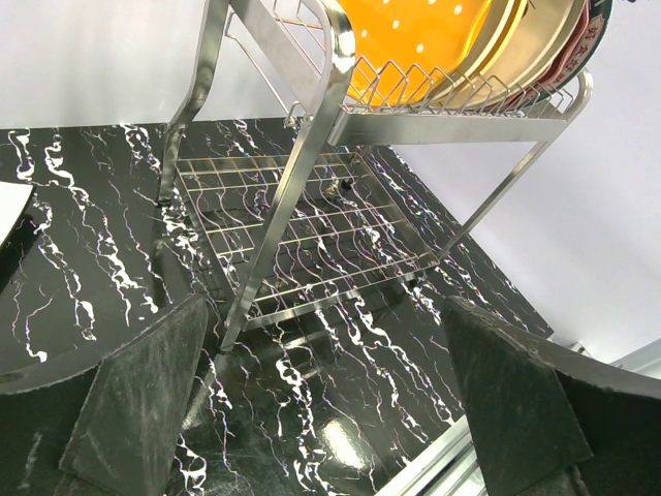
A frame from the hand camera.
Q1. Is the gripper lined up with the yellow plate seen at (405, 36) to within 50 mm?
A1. no

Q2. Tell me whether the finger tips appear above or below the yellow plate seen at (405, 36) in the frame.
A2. below

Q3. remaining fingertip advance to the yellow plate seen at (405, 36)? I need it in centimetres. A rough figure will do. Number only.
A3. 32

